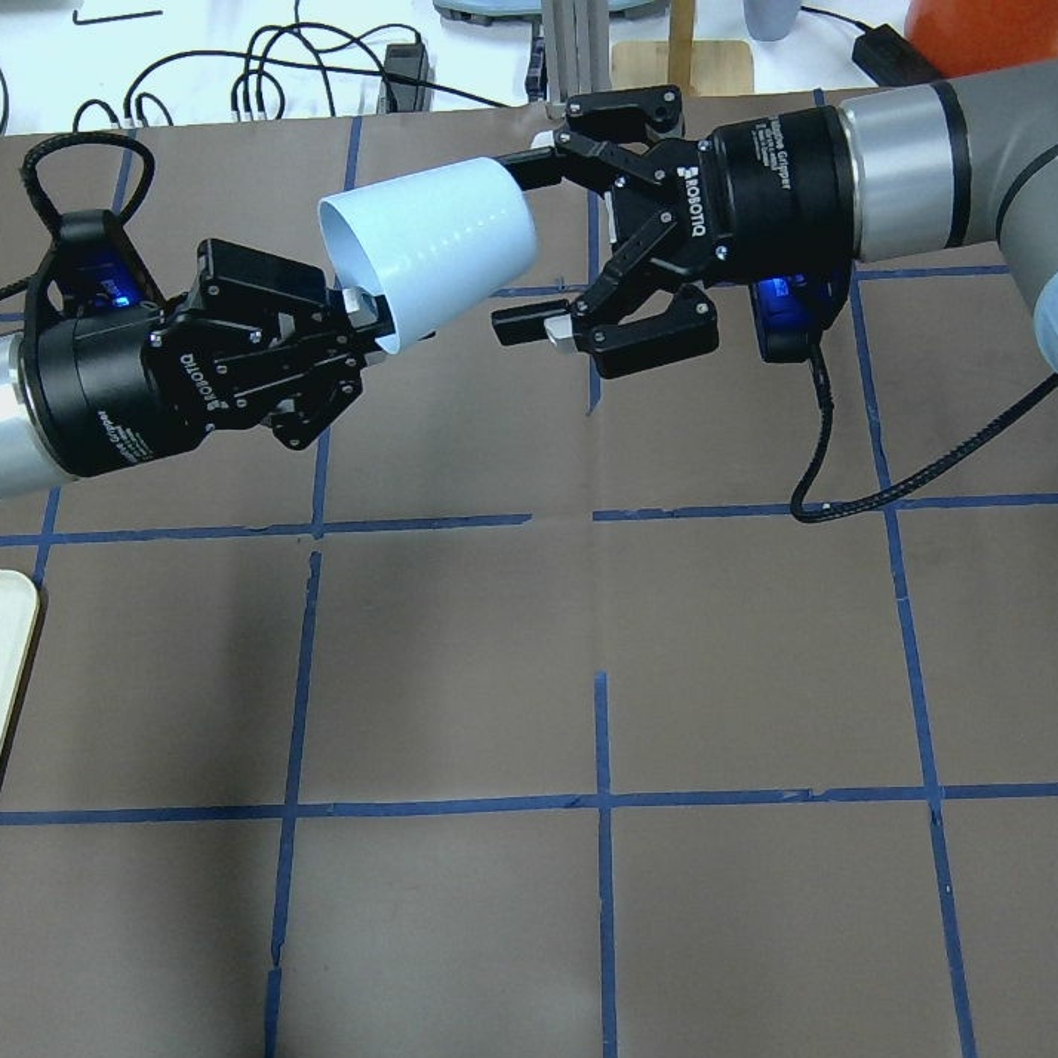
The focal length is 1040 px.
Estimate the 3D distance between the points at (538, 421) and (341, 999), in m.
0.49
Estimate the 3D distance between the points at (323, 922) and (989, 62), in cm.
106.4
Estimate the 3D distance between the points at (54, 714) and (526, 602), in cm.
39.2
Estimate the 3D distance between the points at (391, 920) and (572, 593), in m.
0.29
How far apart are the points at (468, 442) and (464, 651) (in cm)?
19.5
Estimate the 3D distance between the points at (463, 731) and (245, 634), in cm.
20.5
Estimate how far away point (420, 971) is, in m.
0.74
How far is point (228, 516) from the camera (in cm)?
90.4
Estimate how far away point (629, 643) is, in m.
0.83
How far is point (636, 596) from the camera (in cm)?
85.2
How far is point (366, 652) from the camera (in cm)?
84.3
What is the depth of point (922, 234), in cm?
47.2
